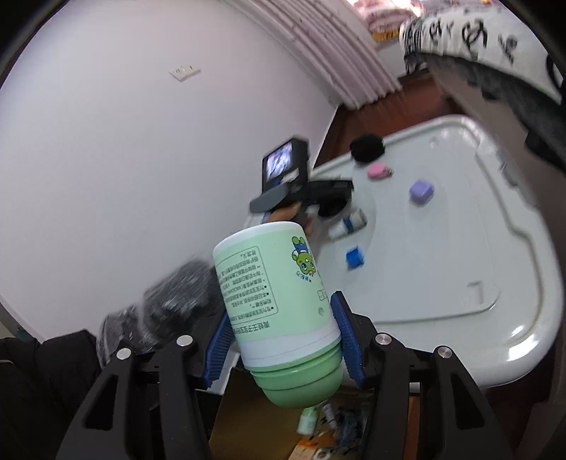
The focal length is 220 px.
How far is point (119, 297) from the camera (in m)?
0.50
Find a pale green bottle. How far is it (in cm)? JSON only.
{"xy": [276, 300], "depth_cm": 8.6}
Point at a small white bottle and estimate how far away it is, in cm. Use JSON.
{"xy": [348, 225], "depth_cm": 34.9}
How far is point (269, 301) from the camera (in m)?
0.09
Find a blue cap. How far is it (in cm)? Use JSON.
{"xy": [354, 257], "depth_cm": 30.4}
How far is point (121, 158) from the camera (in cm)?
54.4
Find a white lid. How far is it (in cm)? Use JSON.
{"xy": [460, 247], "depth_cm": 19.8}
